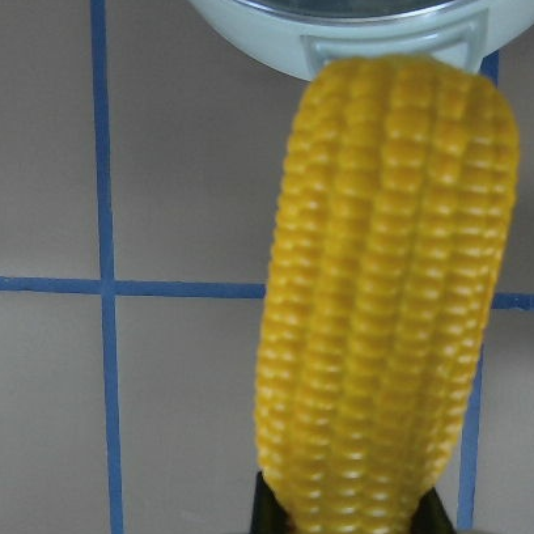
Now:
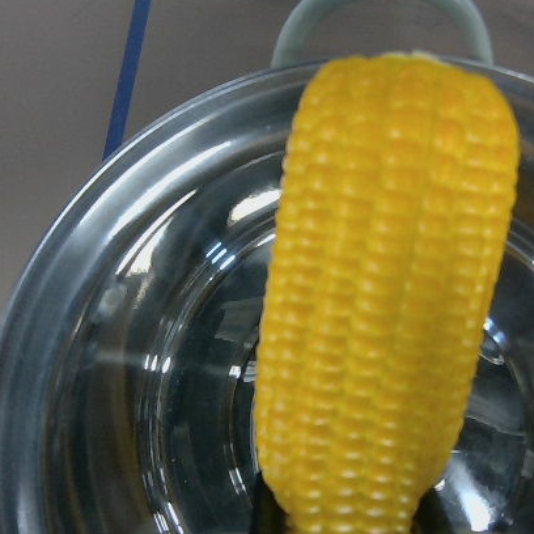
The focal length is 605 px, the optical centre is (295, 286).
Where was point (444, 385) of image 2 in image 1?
moved
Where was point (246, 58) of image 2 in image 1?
out of view
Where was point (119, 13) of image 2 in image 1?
out of view
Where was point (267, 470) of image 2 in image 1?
moved
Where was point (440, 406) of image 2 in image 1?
moved
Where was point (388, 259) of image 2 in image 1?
moved
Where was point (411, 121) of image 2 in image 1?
moved
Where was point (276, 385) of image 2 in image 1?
moved
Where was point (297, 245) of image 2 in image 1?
moved
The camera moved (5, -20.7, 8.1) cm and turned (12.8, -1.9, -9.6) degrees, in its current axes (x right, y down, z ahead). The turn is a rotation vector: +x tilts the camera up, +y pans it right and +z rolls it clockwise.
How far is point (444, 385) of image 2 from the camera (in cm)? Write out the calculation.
In image 1: it moved, so can't triangulate
Depth by eye ≈ 12.7 cm
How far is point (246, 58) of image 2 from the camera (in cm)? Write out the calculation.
In image 1: out of view, so can't triangulate
Depth by eye ≈ 33.2 cm
